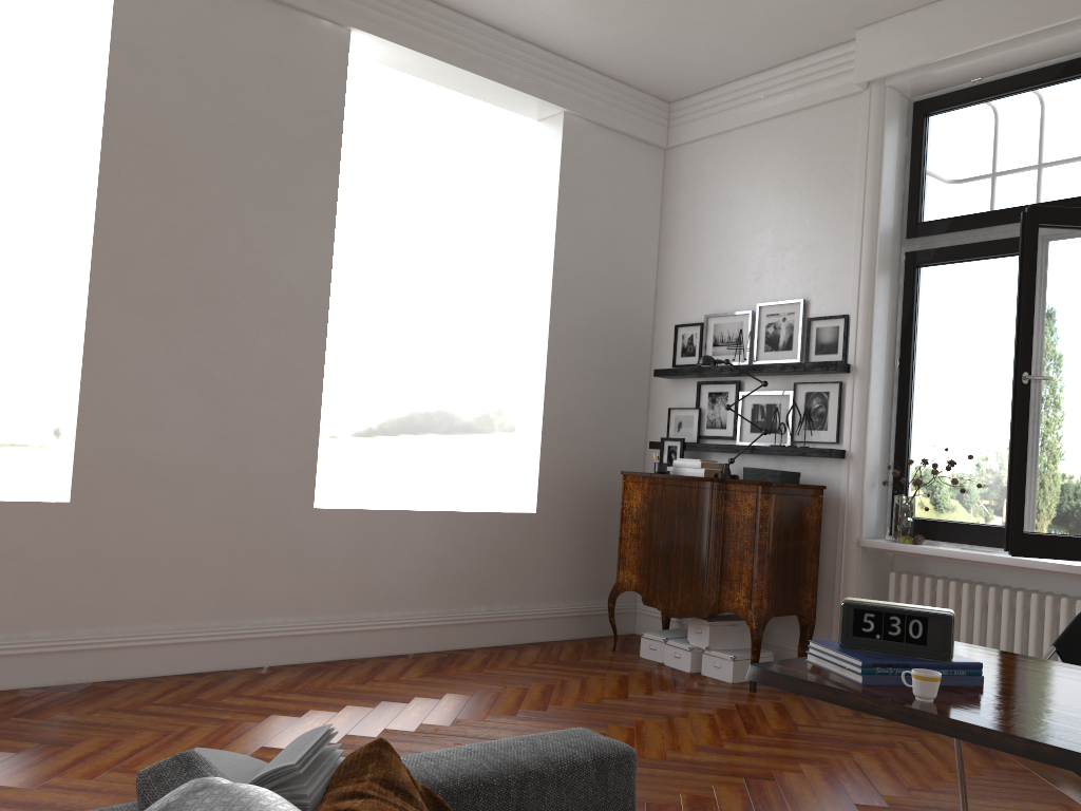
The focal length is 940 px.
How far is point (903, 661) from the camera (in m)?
2.421
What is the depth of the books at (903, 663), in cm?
243.0
